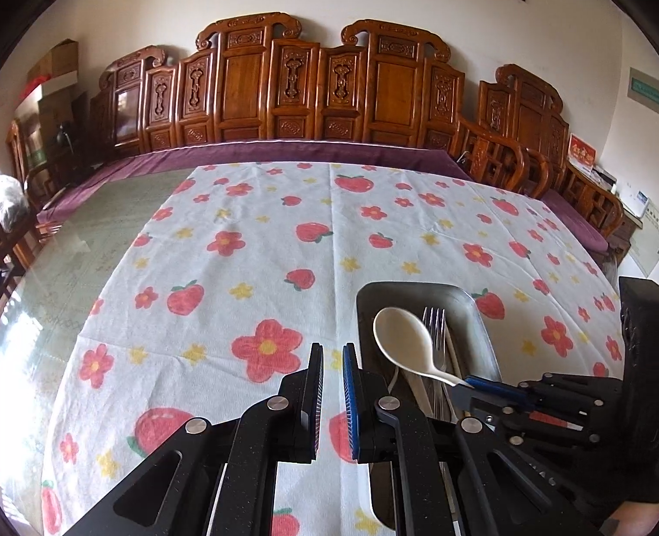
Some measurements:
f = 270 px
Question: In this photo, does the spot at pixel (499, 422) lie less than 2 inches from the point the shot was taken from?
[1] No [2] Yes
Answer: 1

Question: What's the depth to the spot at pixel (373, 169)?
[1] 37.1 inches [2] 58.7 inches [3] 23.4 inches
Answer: 3

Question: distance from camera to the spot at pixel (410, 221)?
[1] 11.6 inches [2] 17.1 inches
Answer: 2

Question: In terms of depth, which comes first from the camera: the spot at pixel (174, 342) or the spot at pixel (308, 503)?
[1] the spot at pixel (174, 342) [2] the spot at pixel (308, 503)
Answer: 2

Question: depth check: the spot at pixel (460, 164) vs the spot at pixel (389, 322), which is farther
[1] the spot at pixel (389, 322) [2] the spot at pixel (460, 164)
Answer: 2

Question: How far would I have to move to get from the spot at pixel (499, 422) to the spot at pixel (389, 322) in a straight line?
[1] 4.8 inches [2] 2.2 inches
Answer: 1

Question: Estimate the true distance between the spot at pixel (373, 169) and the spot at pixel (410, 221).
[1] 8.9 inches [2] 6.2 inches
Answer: 1

